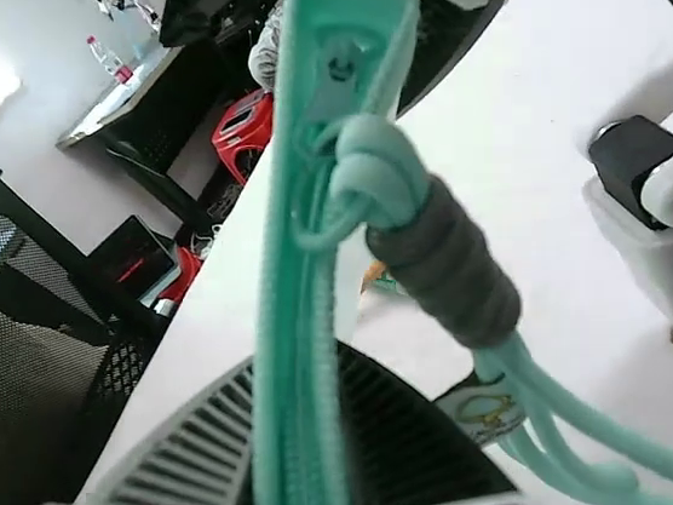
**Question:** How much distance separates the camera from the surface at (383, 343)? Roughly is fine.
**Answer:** 42 cm

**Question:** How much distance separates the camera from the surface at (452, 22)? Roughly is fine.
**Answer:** 14 cm

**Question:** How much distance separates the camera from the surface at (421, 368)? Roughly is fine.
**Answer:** 38 cm

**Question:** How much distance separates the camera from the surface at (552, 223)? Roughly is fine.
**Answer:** 37 cm

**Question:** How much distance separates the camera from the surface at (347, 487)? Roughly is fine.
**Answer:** 8 cm

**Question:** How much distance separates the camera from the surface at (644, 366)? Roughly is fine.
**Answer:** 27 cm

